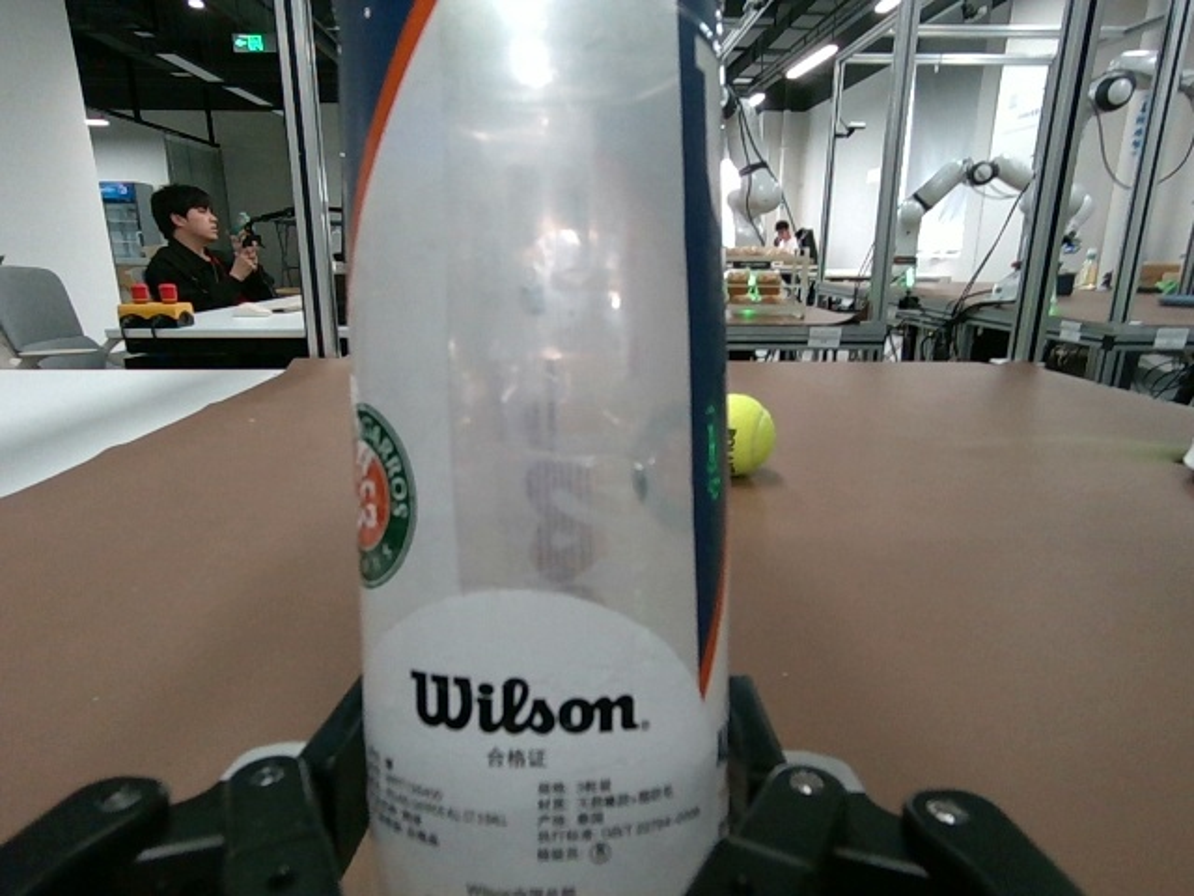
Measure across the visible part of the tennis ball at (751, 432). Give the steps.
Actual size ~ 6.1 cm
Endpoints: (751, 396), (751, 471)
Apparent size = 471 - 396 = 75 px
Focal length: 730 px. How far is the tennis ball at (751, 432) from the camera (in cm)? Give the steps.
Distance from the camera = focal length * actual size / apparent size = 730 * 6.1 / 75 = 59.4 cm
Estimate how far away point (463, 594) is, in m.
0.11
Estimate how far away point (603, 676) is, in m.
0.11
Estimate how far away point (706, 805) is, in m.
0.12
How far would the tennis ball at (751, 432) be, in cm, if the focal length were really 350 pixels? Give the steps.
Distance from the camera = focal length * actual size / apparent size = 350 * 6.1 / 75 = 28.5 cm
